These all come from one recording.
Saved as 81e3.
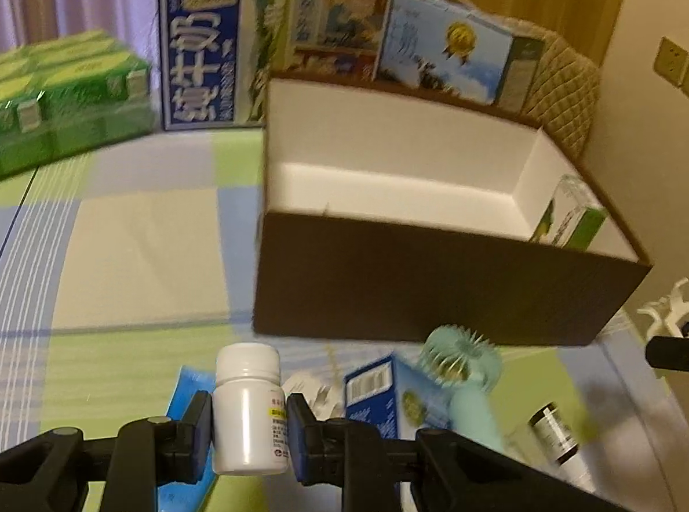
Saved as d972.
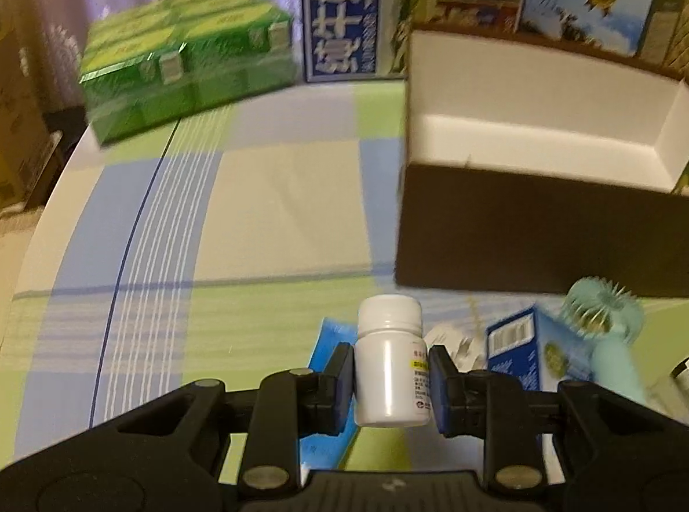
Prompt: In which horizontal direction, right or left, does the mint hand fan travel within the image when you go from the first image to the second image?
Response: Right

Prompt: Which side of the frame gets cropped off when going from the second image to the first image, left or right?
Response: Left

